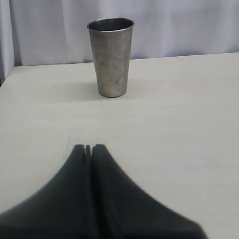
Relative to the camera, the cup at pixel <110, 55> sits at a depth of 45.8 centimetres.
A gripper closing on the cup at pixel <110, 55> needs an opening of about 7.2 centimetres.
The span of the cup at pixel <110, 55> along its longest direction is 15.9 centimetres.
